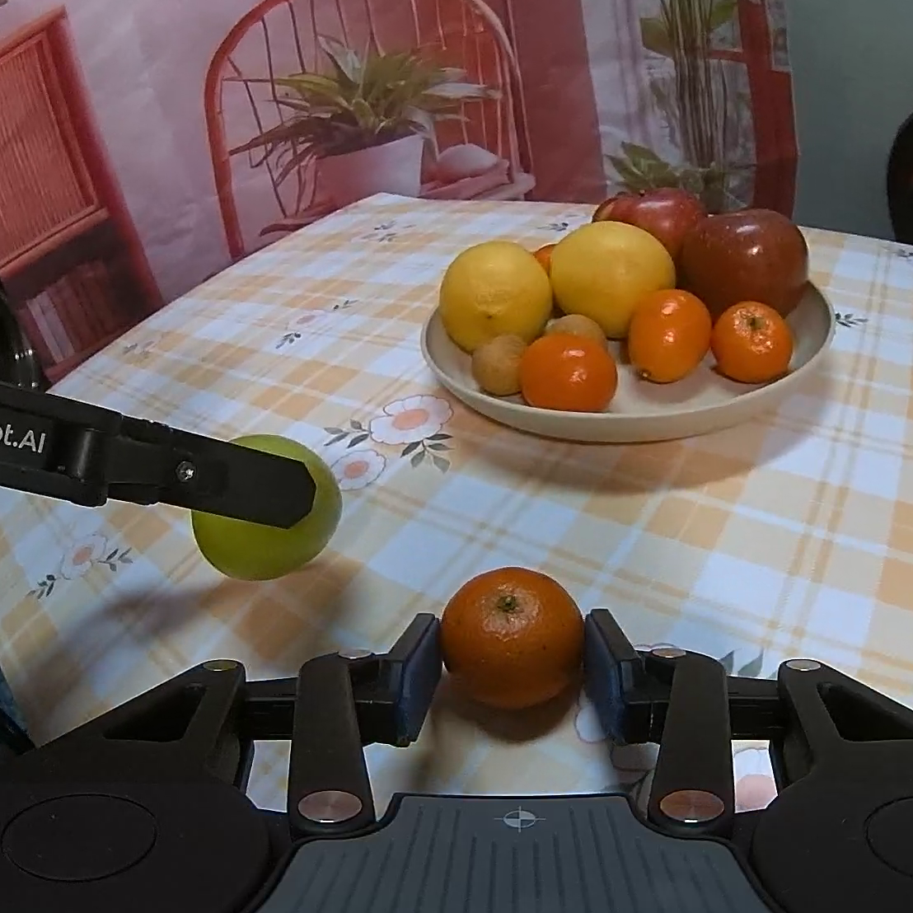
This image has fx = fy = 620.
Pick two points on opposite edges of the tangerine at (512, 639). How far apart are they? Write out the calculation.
True size ≈ 3.3 cm
Edges: (512, 567), (512, 709)
Size in pixels = 709 − 567 = 142 px
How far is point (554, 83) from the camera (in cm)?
71.9
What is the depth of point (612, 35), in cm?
69.5
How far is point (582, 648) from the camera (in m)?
0.137
